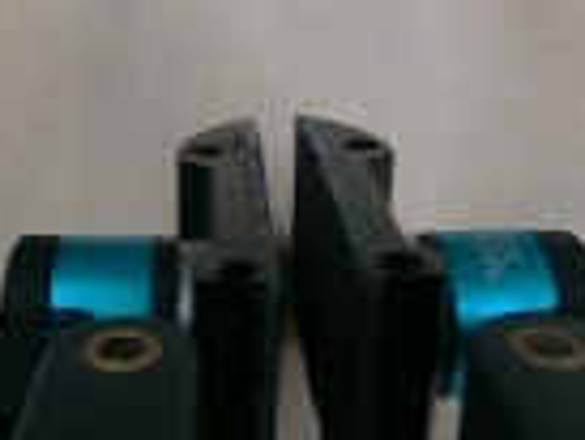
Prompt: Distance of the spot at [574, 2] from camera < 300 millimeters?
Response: Yes

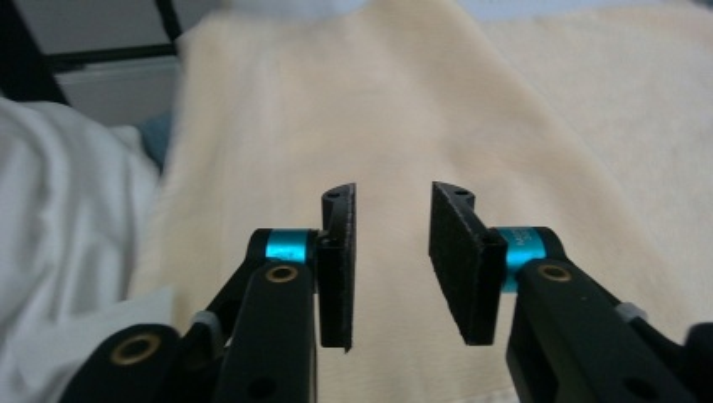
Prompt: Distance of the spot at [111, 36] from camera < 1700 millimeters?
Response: Yes

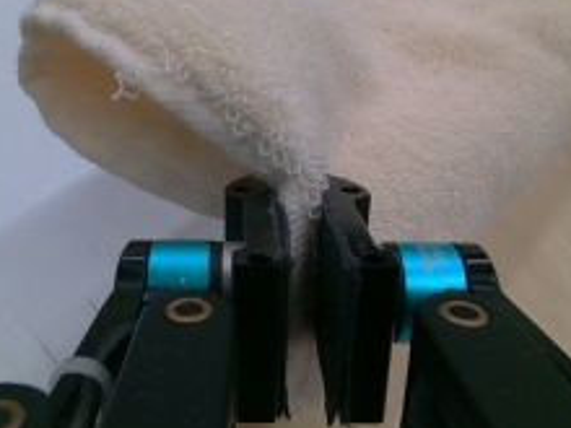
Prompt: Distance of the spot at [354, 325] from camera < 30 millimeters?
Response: No

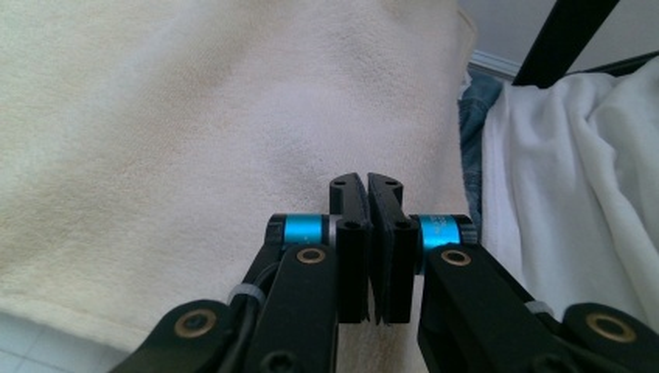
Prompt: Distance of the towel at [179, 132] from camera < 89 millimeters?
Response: No

